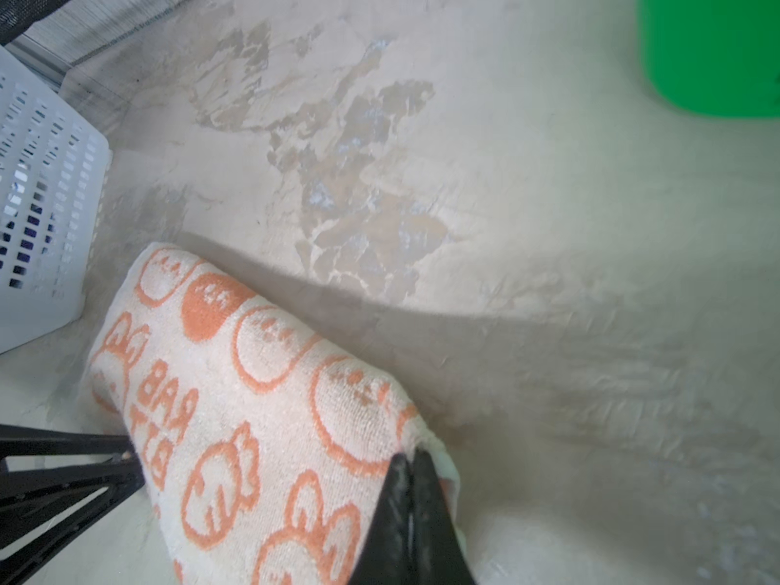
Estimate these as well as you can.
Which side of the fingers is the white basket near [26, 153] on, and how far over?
31.2 cm left, roughly.
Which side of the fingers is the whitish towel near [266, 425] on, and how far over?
6.0 cm left, roughly.
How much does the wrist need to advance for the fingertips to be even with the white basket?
I'd say 23.0 cm.
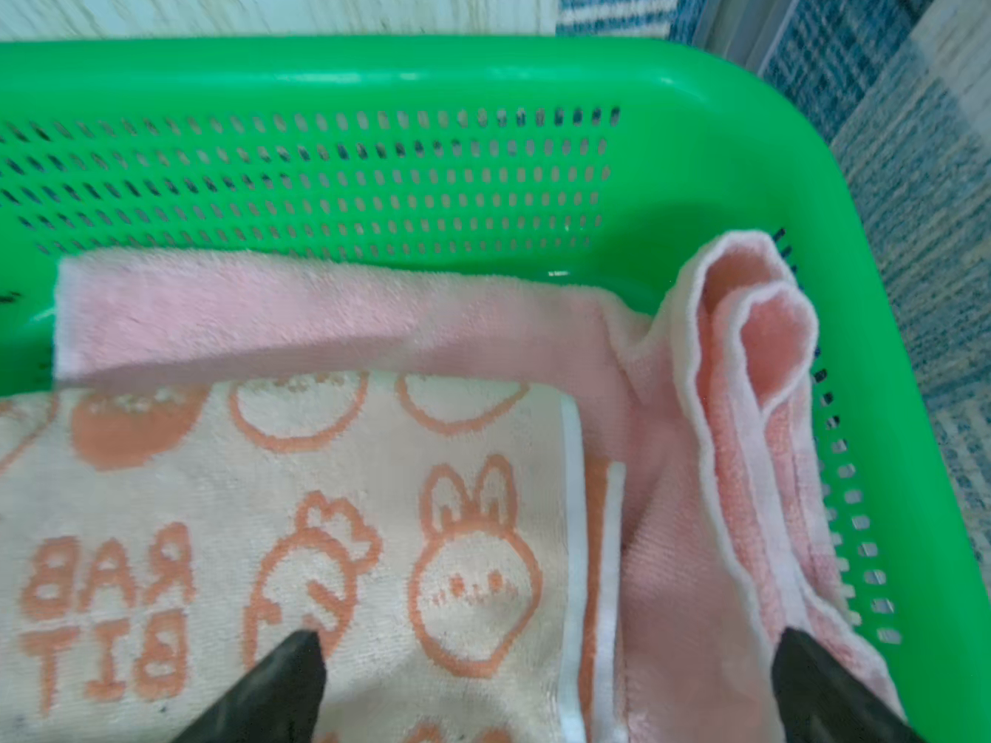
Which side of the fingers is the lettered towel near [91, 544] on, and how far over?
15.0 cm left, roughly.
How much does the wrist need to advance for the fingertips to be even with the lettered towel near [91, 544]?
I'd say 6.5 cm.
